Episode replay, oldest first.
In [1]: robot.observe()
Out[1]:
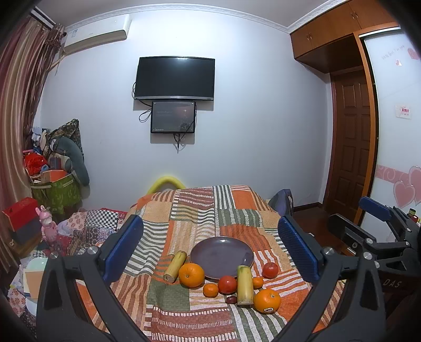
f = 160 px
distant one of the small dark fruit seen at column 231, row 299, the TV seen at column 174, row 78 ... TV
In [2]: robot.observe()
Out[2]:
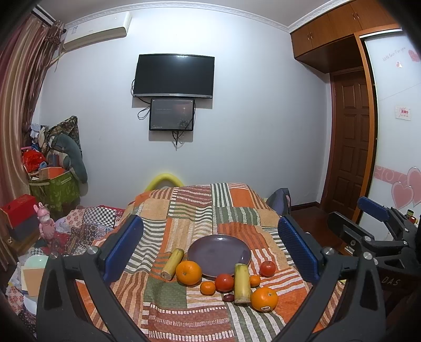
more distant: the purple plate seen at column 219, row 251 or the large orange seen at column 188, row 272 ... purple plate
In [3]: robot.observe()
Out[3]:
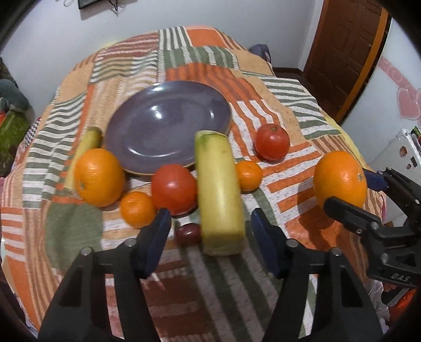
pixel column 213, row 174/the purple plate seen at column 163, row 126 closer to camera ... pixel column 213, row 174
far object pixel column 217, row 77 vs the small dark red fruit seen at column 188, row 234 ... pixel column 217, row 77
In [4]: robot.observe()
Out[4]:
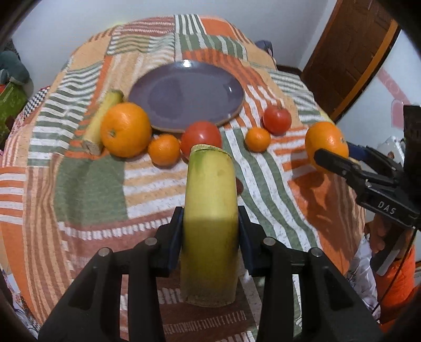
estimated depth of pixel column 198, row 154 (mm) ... 123
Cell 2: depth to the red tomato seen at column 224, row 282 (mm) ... 314
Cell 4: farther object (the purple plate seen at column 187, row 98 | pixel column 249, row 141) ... purple plate seen at column 187, row 98
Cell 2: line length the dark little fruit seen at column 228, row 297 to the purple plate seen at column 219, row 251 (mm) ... 188
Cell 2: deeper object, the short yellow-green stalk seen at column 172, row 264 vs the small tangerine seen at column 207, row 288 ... short yellow-green stalk
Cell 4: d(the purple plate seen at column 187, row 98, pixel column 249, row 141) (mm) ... 126
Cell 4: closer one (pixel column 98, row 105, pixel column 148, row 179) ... pixel column 148, row 179
